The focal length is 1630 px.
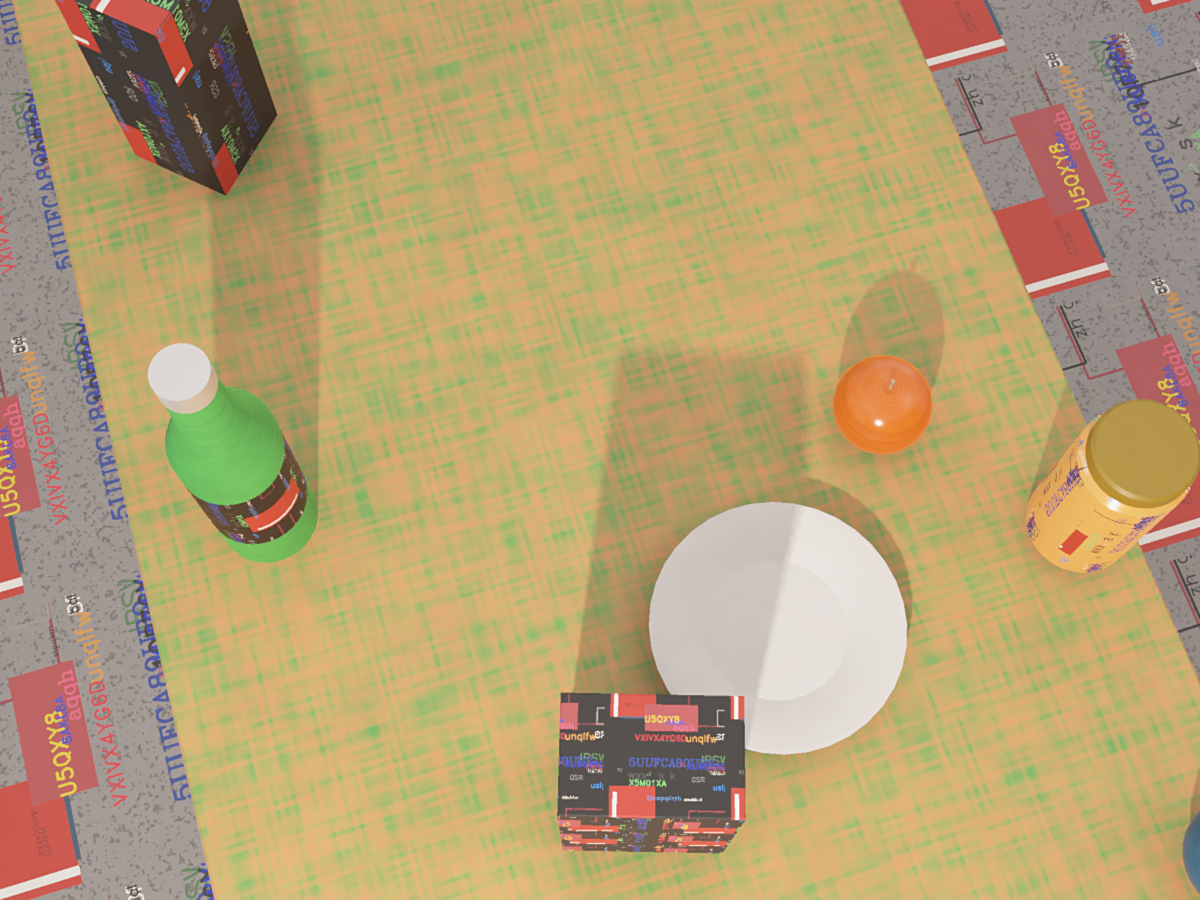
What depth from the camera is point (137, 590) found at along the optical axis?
178.9 cm

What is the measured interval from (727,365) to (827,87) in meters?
0.217

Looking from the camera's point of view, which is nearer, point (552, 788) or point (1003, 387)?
point (552, 788)

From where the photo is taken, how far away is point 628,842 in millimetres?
891

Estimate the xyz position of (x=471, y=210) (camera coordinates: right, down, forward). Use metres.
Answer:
(-0.085, -0.158, 1.076)

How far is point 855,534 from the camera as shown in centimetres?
98.4

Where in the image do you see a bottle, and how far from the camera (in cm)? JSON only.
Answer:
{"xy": [232, 458], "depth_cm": 84.8}

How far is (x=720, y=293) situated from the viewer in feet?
3.464

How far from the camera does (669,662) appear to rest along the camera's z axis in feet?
3.147

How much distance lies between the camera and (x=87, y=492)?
1.827 metres

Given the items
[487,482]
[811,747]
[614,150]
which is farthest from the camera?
[614,150]

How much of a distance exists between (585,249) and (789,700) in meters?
0.321

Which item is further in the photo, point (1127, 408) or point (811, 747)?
point (811, 747)

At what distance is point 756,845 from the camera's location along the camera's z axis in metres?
0.938

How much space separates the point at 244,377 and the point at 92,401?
0.901m

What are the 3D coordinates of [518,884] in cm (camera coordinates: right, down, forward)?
(-4.6, 24.8, 93.0)

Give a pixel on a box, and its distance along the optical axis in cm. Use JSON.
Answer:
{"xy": [650, 772], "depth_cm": 79.6}

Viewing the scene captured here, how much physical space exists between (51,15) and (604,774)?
68.0cm

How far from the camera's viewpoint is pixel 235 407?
0.838 meters
